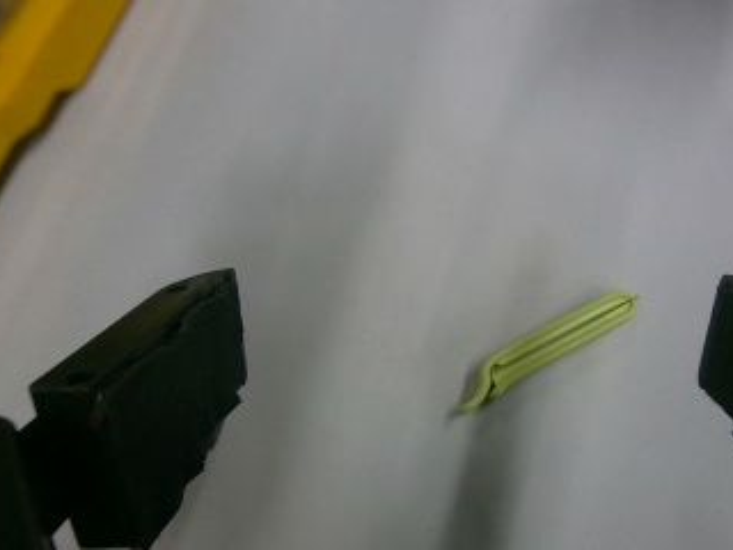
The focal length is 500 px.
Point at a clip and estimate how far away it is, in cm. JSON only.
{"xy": [555, 349], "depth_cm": 15.5}
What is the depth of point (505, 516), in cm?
15.1
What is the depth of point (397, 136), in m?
0.19
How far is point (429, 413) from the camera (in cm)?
16.1
